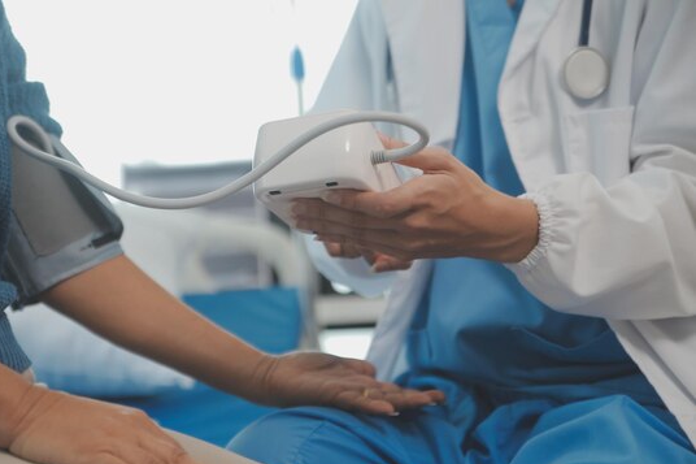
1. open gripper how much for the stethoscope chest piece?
About 0.047 meters
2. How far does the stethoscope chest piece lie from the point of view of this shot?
About 1.110 meters
